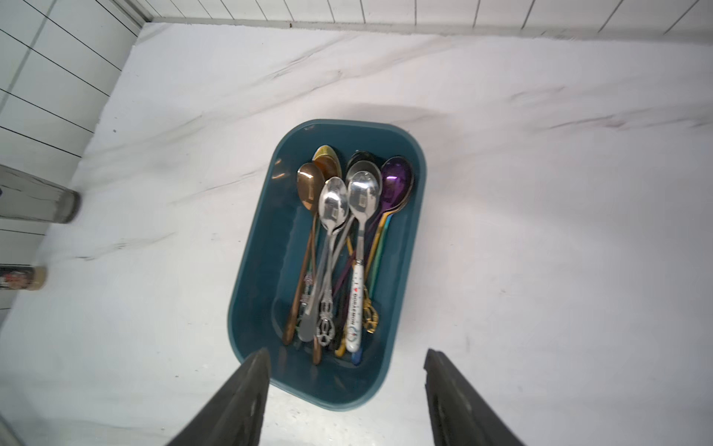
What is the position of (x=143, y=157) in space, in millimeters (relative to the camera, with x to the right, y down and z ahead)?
(-356, -107, 438)

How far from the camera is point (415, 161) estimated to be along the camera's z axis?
23.9cm

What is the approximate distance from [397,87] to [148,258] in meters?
0.434

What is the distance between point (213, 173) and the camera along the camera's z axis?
383 millimetres

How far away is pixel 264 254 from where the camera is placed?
278mm

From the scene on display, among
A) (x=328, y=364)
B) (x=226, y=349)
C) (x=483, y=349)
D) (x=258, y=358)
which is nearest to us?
(x=258, y=358)

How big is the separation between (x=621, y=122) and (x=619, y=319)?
6.87 inches

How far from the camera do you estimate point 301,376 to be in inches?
9.43

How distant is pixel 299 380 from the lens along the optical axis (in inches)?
9.10

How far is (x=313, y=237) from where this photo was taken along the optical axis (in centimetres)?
30.2

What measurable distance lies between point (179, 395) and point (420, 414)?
0.983 ft

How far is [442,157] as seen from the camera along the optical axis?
28.7 cm

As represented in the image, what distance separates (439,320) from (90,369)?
1.658 ft

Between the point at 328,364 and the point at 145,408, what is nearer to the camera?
the point at 328,364

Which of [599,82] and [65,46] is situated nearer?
[599,82]

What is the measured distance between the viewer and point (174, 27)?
1.626 feet

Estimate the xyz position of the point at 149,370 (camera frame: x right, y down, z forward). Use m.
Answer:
(-0.269, 0.189, 0.342)

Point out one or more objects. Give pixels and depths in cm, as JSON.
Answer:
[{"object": "silver spoon", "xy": [362, 195], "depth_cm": 27.3}]
